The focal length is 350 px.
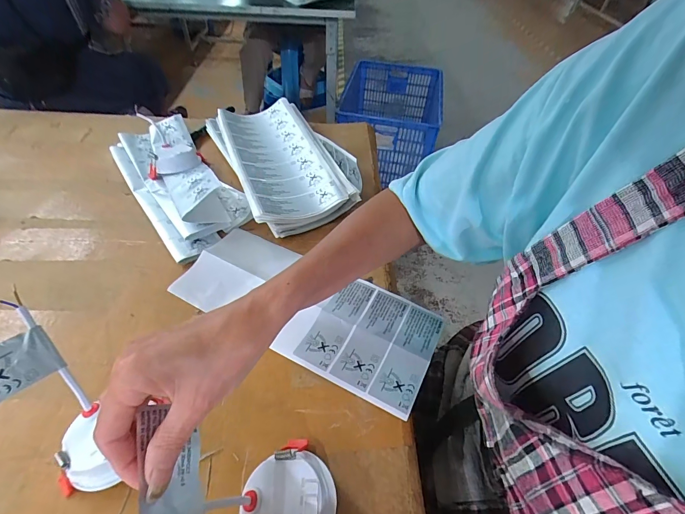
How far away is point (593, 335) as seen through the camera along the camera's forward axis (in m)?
0.197

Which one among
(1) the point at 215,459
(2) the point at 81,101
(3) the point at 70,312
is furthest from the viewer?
(2) the point at 81,101

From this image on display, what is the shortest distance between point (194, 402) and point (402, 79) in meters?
2.258

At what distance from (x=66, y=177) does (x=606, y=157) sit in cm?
67.7

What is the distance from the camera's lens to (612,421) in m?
0.180

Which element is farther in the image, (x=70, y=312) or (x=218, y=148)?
(x=218, y=148)

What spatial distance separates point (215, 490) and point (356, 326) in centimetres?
18.7

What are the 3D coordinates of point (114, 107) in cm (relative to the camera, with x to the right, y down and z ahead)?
(-81.2, -53.3, 123.4)

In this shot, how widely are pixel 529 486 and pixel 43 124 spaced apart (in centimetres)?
88.0

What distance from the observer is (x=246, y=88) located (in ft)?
7.016

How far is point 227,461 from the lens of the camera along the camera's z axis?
29.1 cm

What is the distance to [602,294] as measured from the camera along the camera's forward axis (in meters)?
0.194

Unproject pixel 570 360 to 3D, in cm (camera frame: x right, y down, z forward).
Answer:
(13.6, 6.2, 20.7)

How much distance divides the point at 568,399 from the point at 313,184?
39.8cm

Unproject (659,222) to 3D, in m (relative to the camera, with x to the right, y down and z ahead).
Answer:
(0.155, -0.017, 0.170)

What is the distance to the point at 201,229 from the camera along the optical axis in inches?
17.66

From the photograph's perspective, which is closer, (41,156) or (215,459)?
(215,459)

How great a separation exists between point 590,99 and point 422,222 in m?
0.166

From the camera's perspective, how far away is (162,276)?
418 mm

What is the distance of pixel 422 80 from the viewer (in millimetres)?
2034

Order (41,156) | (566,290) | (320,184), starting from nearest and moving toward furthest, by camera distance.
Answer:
(566,290)
(320,184)
(41,156)

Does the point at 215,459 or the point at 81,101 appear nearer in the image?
the point at 215,459

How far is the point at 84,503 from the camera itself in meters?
0.266
